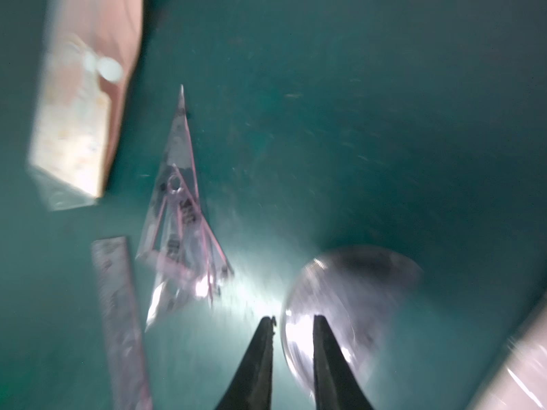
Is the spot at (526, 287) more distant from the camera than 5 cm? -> yes
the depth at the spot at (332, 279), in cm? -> 13.6 cm
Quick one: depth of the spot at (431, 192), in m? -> 0.118 m
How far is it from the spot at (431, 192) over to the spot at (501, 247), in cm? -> 4.1 cm
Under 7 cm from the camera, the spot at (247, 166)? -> no
